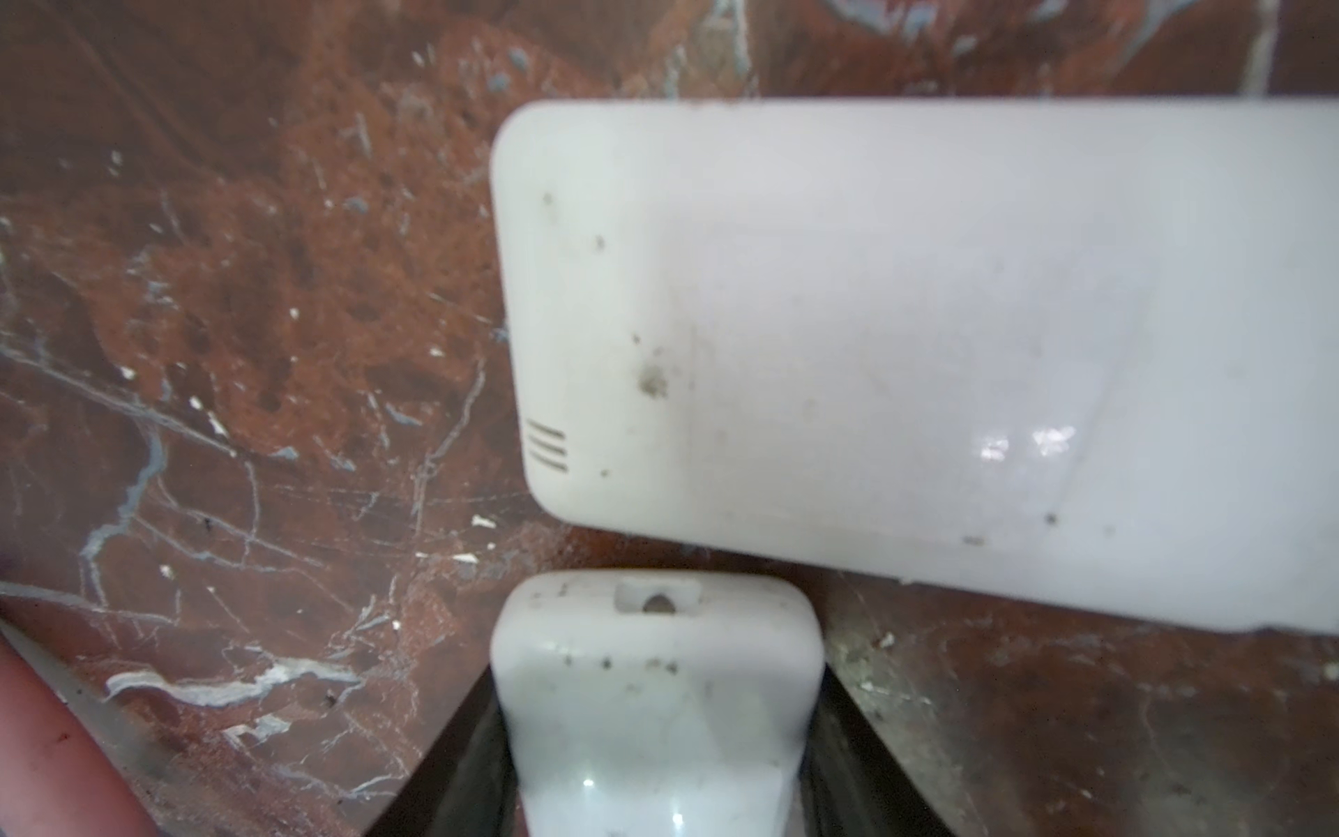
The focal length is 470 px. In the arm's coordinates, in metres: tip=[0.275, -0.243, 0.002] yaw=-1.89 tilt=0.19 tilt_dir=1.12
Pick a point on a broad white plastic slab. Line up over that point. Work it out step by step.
Broad white plastic slab: at (657, 710)
Spot straight below the gripper: (664, 688)
Gap right in the image ≈ 0.002 m
Gap up in the image ≈ 0.014 m, ignoring height (the point only appears below the landing spot because of the viewpoint)
Image right, in the arm's axes = (cos(yaw), sin(yaw)) = (cos(-1.89), sin(-1.89)) = (-0.314, -0.949)
Image up, in the arm's axes = (-sin(yaw), cos(yaw)) = (0.949, -0.314)
Move = gap right × image right + gap up × image up = 0.002 × (-0.314, -0.949) + 0.014 × (0.949, -0.314) = (0.013, -0.006) m
Goal = tip + move = (0.275, -0.243) + (0.013, -0.006) = (0.288, -0.249) m
Length of the move = √(0.013² + (-0.006)²) = 0.014 m
Lined up already (within 0.02 m)? 0.014 < 0.02, so yes
